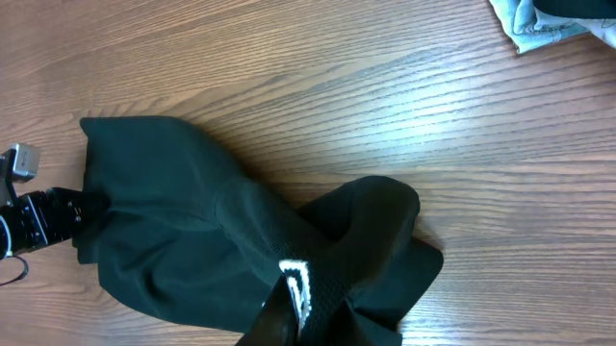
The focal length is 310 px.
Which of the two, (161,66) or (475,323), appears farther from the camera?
(161,66)

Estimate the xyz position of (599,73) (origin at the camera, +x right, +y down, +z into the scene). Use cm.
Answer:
(25.6, -8.5, 27.0)

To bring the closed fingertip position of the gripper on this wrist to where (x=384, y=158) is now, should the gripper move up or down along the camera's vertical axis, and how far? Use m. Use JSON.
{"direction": "up", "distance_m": 0.049}

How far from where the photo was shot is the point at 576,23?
0.256 metres

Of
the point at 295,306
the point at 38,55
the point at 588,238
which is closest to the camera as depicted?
the point at 295,306

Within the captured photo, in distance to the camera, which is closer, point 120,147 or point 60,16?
point 120,147

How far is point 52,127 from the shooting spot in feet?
1.693

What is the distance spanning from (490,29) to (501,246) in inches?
8.27

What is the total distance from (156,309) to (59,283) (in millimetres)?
245

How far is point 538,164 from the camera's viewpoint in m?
0.288

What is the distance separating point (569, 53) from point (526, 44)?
4.0cm

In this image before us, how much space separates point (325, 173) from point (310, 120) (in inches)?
2.51

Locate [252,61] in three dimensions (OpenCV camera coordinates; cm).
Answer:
(-6.5, -13.5, 38.4)

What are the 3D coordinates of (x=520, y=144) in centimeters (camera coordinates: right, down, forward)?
(20.3, -2.5, 29.2)

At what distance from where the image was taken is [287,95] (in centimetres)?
37.0

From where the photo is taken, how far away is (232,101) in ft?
1.301

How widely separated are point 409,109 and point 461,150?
0.217 ft

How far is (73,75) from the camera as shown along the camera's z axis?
49.2cm

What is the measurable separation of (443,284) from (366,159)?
15.4 centimetres

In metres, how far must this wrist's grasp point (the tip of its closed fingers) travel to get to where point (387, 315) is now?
0.275

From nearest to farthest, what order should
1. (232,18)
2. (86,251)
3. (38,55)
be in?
(232,18) < (86,251) < (38,55)

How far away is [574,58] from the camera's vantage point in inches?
10.82

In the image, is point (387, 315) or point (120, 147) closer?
point (387, 315)

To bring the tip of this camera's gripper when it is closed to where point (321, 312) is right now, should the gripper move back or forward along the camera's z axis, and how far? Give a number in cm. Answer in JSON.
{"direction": "back", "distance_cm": 3.0}

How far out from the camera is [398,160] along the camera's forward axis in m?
0.331

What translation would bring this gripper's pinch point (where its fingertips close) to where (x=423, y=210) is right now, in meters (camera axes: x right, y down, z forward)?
(0.124, 0.005, 0.231)

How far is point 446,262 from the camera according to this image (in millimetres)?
321
